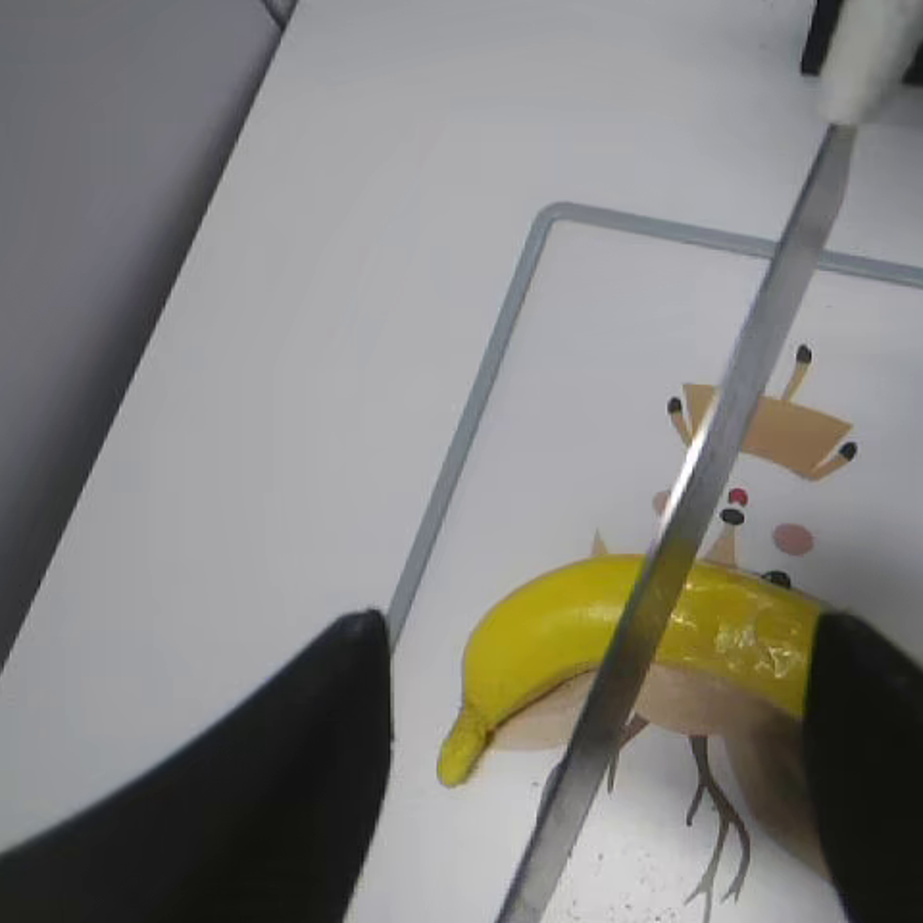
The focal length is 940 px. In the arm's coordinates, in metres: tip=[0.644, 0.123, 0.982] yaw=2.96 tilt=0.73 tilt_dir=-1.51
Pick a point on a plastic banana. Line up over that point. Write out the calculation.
Plastic banana: pixel (741, 629)
Going straight down, the gripper lands at: (711, 742)
Gap right in the image ≈ 0.012 m
Gap up in the image ≈ 0.031 m
Image right, in the arm's axes = (cos(yaw), sin(yaw)) = (cos(2.96), sin(2.96)) = (-0.984, 0.181)
Image up, in the arm's axes = (-sin(yaw), cos(yaw)) = (-0.181, -0.984)
Move = gap right × image right + gap up × image up = 0.012 × (-0.984, 0.181) + 0.031 × (-0.181, -0.984) = (-0.017, -0.028) m
New position = tip + move = (0.644, 0.123) + (-0.017, -0.028) = (0.627, 0.095) m
Distance to move = √((-0.017)² + (-0.028)²) = 0.033 m
Already lined up (within 0.02 m)? 0.033 ≥ 0.02, so no
